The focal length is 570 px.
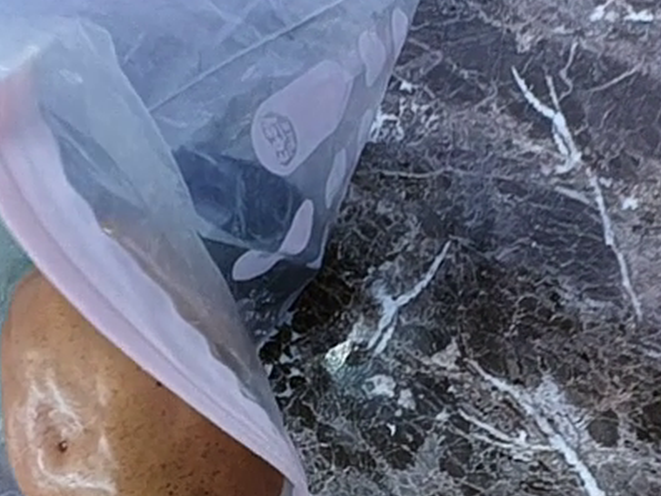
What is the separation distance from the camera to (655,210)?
10.40 inches

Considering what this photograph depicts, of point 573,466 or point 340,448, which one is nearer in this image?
point 573,466

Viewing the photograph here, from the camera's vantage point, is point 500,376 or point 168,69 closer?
point 168,69

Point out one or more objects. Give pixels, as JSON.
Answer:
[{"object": "pink zipper", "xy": [119, 280]}]

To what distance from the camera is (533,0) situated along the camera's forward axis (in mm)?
346

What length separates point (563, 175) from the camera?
0.951 ft

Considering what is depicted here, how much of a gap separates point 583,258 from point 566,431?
0.283ft

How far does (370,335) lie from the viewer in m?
0.291

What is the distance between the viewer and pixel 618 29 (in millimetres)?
315

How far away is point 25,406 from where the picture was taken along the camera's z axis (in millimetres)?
110

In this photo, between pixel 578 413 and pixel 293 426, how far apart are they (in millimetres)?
141

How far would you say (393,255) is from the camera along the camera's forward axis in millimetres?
305

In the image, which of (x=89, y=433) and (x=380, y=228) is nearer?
(x=89, y=433)

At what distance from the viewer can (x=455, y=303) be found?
0.282m

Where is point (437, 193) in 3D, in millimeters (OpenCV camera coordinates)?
(59, -30, 311)

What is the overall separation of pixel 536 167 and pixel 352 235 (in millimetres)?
110

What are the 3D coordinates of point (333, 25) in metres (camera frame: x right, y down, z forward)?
(0.002, -0.093, 0.227)

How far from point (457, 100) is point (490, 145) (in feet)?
0.129
